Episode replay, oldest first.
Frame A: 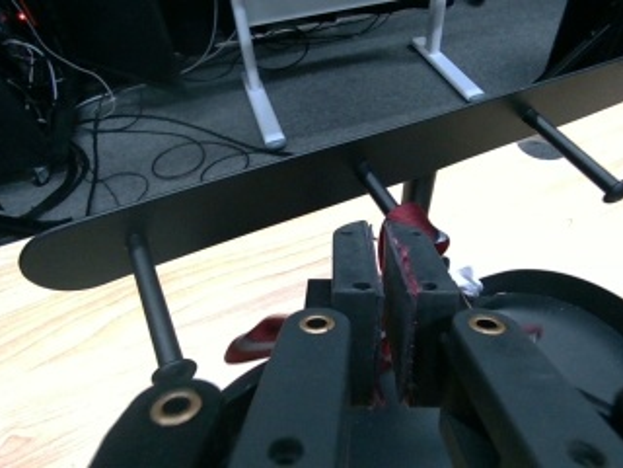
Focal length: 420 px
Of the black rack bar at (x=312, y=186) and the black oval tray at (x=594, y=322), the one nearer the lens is the black rack bar.
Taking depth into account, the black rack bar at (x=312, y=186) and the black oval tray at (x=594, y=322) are 26 cm apart.
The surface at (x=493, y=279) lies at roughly 28 cm from the camera.
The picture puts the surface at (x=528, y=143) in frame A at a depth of 40 cm.
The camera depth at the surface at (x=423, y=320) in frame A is 8 cm.
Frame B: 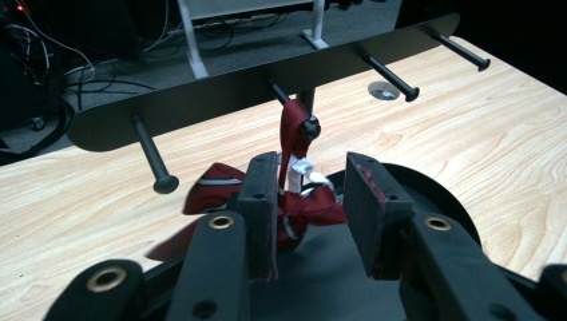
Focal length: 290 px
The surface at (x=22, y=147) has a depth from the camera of 122 cm.
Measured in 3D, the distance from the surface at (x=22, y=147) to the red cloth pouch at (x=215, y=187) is 151 cm.
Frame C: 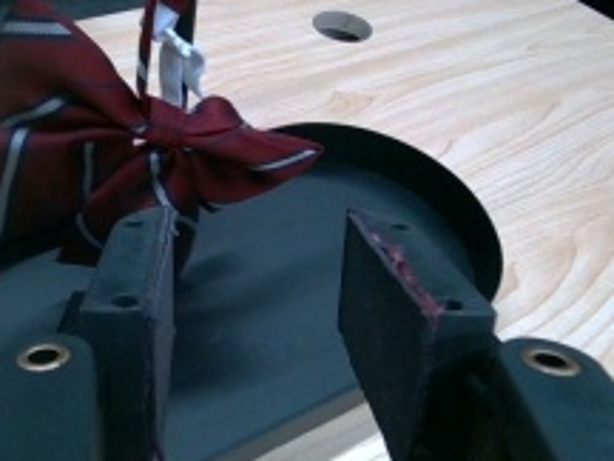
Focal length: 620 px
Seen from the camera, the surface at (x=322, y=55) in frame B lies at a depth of 16 cm.
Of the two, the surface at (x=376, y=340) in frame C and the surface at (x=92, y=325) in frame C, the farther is the surface at (x=376, y=340) in frame C.
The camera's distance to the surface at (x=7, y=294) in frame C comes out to 28 cm.
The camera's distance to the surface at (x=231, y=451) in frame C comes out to 23 cm.
